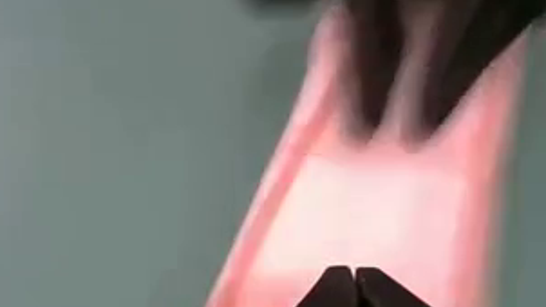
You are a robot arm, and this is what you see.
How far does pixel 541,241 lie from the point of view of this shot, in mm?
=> 185 millimeters
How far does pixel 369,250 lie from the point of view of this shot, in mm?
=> 196 millimeters
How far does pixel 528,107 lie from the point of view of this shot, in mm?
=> 235 millimeters
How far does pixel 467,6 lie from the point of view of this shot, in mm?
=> 204 millimeters
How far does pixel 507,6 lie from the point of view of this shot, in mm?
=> 207 millimeters
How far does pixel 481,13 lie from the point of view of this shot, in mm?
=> 203 millimeters
